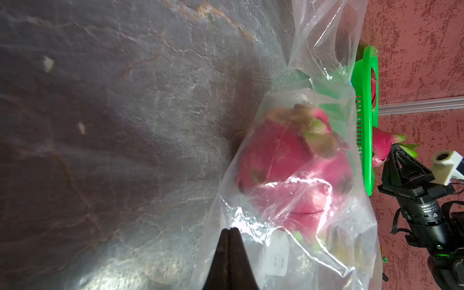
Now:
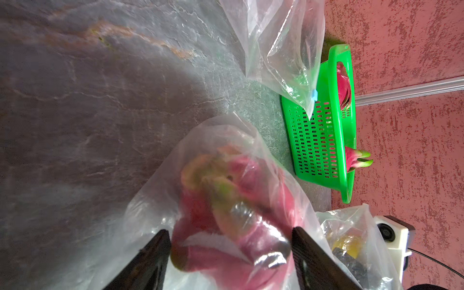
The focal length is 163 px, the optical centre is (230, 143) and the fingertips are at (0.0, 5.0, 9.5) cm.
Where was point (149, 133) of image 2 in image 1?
[225, 93]
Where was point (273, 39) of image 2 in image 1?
[321, 32]
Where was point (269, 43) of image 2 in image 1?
[317, 35]
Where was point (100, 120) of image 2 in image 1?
[201, 74]
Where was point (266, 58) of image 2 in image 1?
[312, 48]
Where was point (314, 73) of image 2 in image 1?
[350, 68]
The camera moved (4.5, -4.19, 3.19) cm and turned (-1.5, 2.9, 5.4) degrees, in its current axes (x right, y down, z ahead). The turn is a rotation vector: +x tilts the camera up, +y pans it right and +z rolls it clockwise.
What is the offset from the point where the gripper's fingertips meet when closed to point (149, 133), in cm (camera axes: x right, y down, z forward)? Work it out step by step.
Same point in image 1: (225, 93)
Lens distortion: small
With the camera's turn undone = (225, 93) rotated by (1.5, -2.9, -5.4) degrees = (212, 89)
Disparity in x = 212 − 149 = 63 px
Pixels from centre = 212 − 230 = -18 px
Depth = (focal length × move right − pixels from centre × move ahead) / disparity = (163 × 4.5 − (-18) × 3.19) / 63 = (733.5 − (-57.42)) / 63 = 790.92 / 63 = 12.6 cm
Right of the camera = (x − centre x) × depth / focal length = (149 − 230) × 12.6 / 163 = -6.3 cm
Down from the camera = (y − centre y) × depth / focal length = (133 − 143) × 12.6 / 163 = -0.8 cm
From the fingertips = (right, down, depth) − fingertips = (-6.3, -0.8, 12.6) − (0.0, 5.0, 9.5) = (-6.3, -5.8, 3.1) cm
Would closing now pinch that exact spot? no
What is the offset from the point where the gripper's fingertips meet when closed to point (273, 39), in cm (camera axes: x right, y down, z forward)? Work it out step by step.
Same point in image 1: (321, 32)
Lens distortion: small
With the camera's turn undone = (321, 32) rotated by (1.5, -2.9, -5.4) degrees = (301, 21)
Disparity in x = 301 − 273 = 28 px
Pixels from centre = 301 − 230 = 71 px
Depth = (focal length × move right − pixels from centre × move ahead) / disparity = (163 × 4.5 − 71 × 3.19) / 28 = (733.5 − 226.49) / 28 = 507.01 / 28 = 18.1 cm
Right of the camera ≈ 4.8 cm
Down from the camera ≈ -10.8 cm
From the fingertips = (right, down, depth) − fingertips = (4.8, -10.8, 18.1) − (0.0, 5.0, 9.5) = (4.8, -15.8, 8.6) cm
Would closing now pinch that exact spot? no
